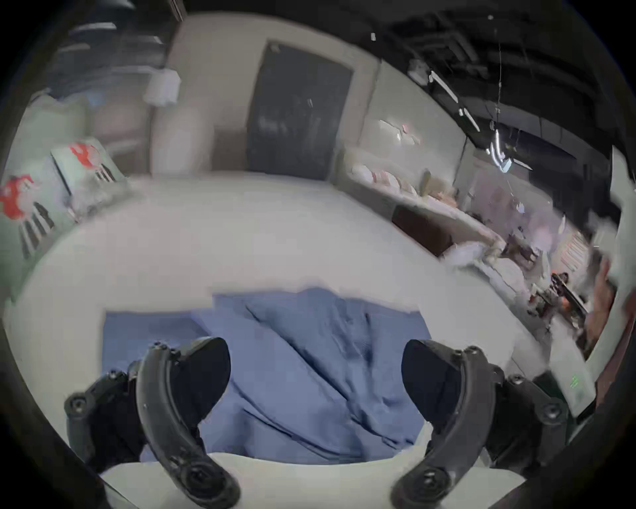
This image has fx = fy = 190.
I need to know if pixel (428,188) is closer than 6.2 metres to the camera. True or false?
True

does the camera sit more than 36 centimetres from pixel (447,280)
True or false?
True

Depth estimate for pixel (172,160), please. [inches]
Looks like 72.6 inches.

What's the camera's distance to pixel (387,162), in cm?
Roughly 310.5 centimetres from the viewpoint.

